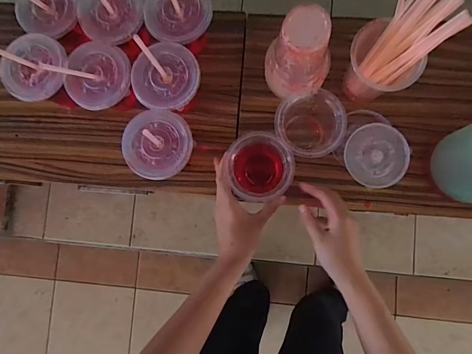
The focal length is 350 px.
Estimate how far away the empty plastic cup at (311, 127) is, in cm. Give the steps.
Edge pixels: (274, 123), (347, 123)
Real span: about 10.3 cm
Apparent span = 347 - 274 = 73 px
Depth = focal length * real span / apparent span = 350 * 10.3 / 73 = 49.4 cm
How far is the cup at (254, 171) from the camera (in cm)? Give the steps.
Edge pixels: (223, 166), (295, 166)
Real span: about 9.9 cm
Apparent span = 295 - 223 = 72 px
Depth = focal length * real span / apparent span = 350 * 9.9 / 72 = 48.1 cm
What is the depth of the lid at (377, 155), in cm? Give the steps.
Edge pixels: (343, 155), (410, 155)
Real span: about 9.9 cm
Apparent span = 410 - 343 = 67 px
Depth = focal length * real span / apparent span = 350 * 9.9 / 67 = 51.7 cm
